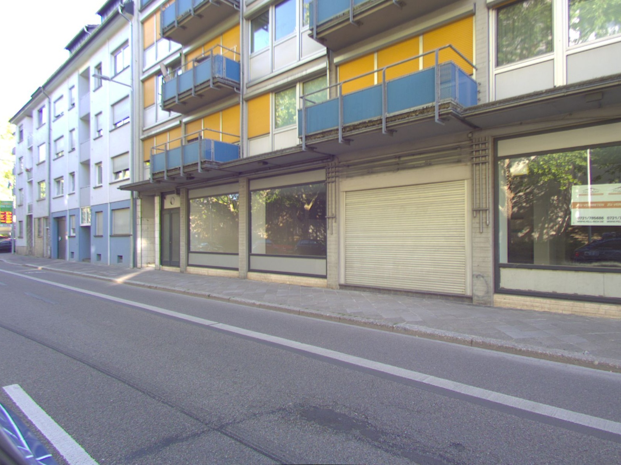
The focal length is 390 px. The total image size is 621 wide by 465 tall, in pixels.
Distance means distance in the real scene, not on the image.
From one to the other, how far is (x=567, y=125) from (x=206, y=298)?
354 inches

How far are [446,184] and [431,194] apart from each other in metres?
0.38

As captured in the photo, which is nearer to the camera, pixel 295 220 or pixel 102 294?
pixel 102 294

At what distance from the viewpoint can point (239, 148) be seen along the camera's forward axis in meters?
13.4

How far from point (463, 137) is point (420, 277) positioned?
3147 millimetres

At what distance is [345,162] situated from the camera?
1034 centimetres

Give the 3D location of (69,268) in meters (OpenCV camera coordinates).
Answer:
(-13.15, 1.90, 21.48)

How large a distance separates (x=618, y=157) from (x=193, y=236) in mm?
13998

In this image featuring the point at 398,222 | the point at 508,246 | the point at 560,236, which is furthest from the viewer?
the point at 560,236

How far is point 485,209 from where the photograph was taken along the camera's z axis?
25.4ft

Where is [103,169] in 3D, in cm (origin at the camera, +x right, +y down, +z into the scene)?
(-1152, -342, 2189)

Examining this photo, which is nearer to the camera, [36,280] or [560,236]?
[560,236]

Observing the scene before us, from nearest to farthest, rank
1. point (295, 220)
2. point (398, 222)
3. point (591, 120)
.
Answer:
point (591, 120) < point (398, 222) < point (295, 220)

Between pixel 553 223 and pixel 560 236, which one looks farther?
pixel 560 236

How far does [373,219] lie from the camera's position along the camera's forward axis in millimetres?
9767

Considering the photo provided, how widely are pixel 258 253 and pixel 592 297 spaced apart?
377 inches

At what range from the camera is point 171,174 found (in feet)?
45.2

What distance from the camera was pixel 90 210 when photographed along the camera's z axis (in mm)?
23333

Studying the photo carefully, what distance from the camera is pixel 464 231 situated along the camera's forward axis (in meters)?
8.19

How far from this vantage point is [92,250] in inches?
910

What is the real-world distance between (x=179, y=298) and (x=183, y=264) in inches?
211

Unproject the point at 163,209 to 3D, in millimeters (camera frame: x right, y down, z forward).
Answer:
(-6497, -995, 17348)

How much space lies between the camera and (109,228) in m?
21.3
